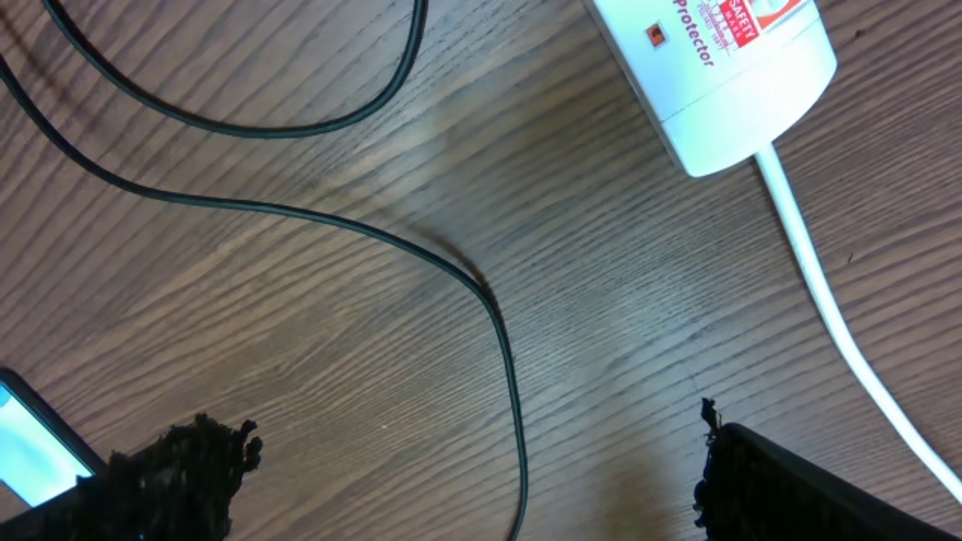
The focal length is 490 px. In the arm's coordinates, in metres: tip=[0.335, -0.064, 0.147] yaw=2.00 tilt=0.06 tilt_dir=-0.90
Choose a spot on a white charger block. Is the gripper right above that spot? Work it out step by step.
White charger block: at (729, 62)
Where the gripper would land: (497, 202)
Offset right in the picture ≈ 0.084 m
Offset up in the picture ≈ 0.066 m
Picture right, in the arm's axes = (cos(yaw), sin(yaw)) = (cos(2.00), sin(2.00)) = (-0.416, 0.909)
Picture up, in the arm's axes = (-sin(yaw), cos(yaw)) = (-0.909, -0.416)
Move = offset right · picture right + offset up · picture up = 0.084 · (-0.416, 0.909) + 0.066 · (-0.909, -0.416) = (-0.095, 0.049) m
New position = tip + move = (0.335, -0.064) + (-0.095, 0.049) = (0.240, -0.015) m
Length of the move = √((-0.095)² + 0.049²) = 0.107 m
Lined up (within 0.02 m)? 0.107 ≥ 0.02, so no
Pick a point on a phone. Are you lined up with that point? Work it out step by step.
Phone: at (48, 457)
Where the gripper would land: (497, 202)
Offset right in the picture ≈ -0.296 m
Offset up in the picture ≈ -0.182 m
Picture right, in the arm's axes = (cos(yaw), sin(yaw)) = (cos(2.00), sin(2.00)) = (-0.416, 0.909)
Picture up, in the arm's axes = (-sin(yaw), cos(yaw)) = (-0.909, -0.416)
Move = offset right · picture right + offset up · picture up = -0.296 · (-0.416, 0.909) + (-0.182) · (-0.909, -0.416) = (0.289, -0.193) m
New position = tip + move = (0.335, -0.064) + (0.289, -0.193) = (0.624, -0.257) m
Length of the move = √(0.289² + (-0.193)²) = 0.348 m
Lined up (within 0.02 m)? 0.348 ≥ 0.02, so no
